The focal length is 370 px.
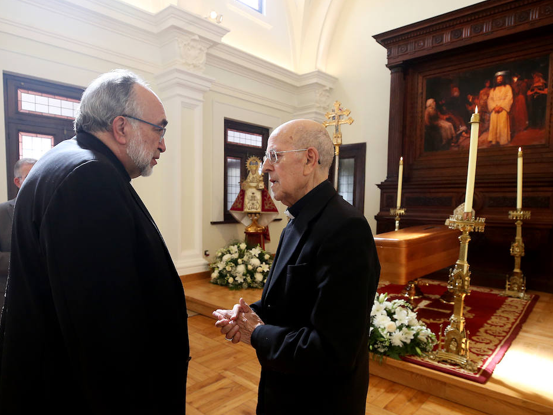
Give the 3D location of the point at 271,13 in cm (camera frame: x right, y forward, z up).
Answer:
(-15, 825, 423)

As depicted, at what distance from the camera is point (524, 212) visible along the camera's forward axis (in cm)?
514

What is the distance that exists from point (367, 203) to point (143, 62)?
18.1 ft

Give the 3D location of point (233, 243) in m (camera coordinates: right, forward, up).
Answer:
(-0.89, 7.24, -0.73)

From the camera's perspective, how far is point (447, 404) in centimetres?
282

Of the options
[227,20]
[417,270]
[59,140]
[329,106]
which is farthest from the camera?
[329,106]

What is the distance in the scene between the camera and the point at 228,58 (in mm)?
7154

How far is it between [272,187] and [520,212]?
15.2ft

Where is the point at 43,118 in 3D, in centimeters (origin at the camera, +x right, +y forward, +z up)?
(-321, 480, 121)

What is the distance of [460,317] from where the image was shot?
3.11m

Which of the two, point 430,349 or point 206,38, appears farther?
point 206,38

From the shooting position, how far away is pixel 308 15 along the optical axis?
8781 millimetres

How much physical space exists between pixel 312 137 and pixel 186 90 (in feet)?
17.1

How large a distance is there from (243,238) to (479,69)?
5.41 metres

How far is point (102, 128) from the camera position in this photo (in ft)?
3.80

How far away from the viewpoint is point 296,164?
4.53 ft

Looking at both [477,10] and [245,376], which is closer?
[245,376]

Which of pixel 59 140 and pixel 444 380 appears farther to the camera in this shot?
pixel 59 140

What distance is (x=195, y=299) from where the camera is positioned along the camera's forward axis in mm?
5119

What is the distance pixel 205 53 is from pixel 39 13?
2.55 m

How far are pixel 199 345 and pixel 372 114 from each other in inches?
261

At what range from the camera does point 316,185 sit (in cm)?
141

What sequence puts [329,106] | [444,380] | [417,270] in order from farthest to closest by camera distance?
[329,106], [417,270], [444,380]
